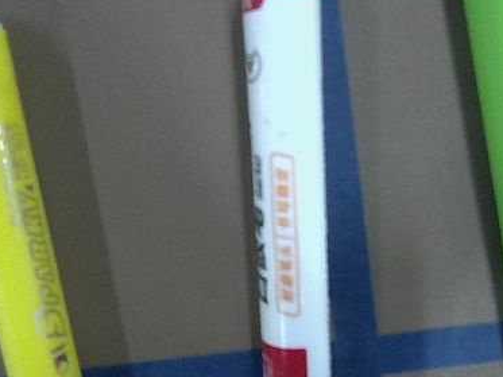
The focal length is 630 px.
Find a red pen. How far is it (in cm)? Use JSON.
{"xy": [286, 284], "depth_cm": 13.0}
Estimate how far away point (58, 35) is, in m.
0.135
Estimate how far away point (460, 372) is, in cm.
15.0
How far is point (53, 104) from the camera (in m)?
0.138
